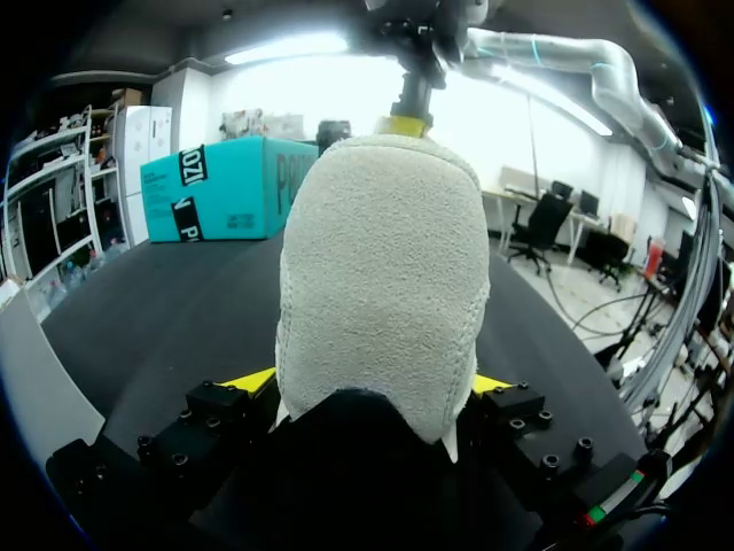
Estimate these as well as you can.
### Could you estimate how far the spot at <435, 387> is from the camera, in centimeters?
6.3 centimeters

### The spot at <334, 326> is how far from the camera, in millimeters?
63 millimeters

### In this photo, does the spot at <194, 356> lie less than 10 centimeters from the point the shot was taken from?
No

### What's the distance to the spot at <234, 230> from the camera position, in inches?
13.0 inches

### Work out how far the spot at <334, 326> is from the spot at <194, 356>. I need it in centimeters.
14.0 centimeters

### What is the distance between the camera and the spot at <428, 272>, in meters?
0.061 meters

